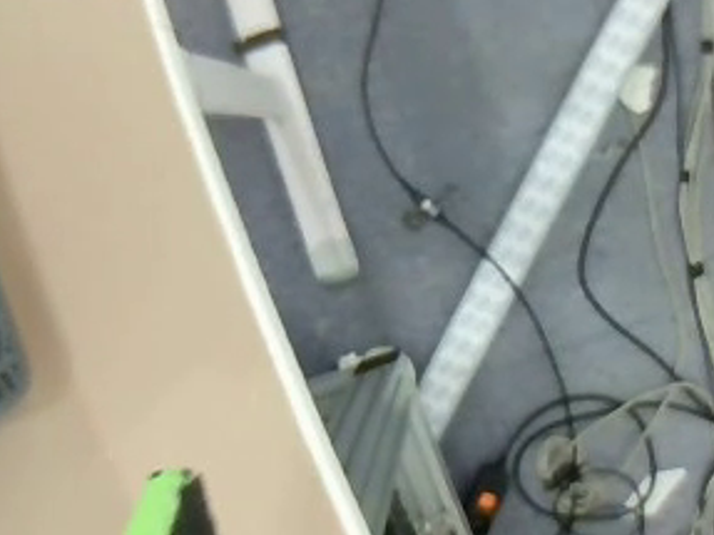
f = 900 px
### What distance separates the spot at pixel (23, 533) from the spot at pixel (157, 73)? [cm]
22.3

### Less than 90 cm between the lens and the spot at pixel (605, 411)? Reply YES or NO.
NO

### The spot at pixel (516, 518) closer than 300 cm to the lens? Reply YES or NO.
YES

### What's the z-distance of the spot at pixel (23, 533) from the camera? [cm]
40.4

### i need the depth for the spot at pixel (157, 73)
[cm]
36.1

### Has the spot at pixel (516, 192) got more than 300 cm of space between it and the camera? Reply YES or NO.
NO

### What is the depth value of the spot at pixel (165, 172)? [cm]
36.6

